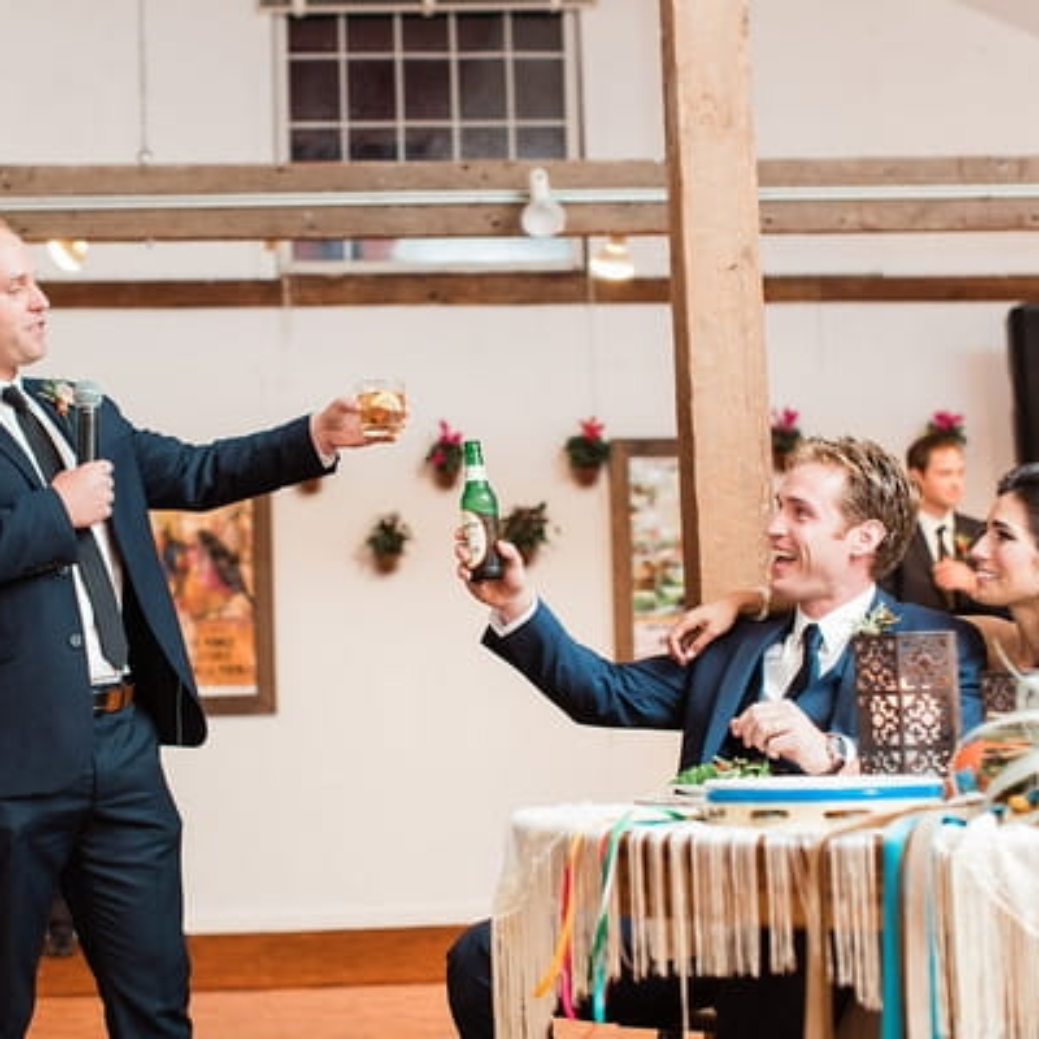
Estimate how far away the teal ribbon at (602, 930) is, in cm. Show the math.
Opposite edges: (667, 808), (589, 1018)
True span ~ 23.1 cm
Apparent span = sqrt((667 - 589)**2 + (1018 - 808)**2) = 224 px
Focal length ~ 2030 px
Distance = focal length * true span / apparent span = 2030 * 23.1 / 224 = 209.3 cm
